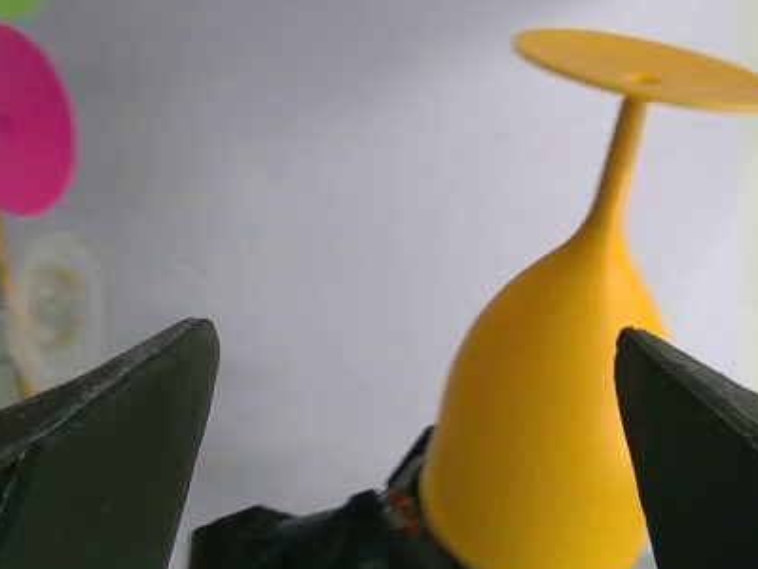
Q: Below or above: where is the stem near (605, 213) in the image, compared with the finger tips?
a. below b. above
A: b.
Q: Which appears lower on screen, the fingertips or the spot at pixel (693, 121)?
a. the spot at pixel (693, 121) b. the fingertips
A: b.
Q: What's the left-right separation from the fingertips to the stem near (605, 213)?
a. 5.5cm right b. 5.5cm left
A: a.
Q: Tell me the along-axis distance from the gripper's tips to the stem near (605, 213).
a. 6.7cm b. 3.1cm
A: a.
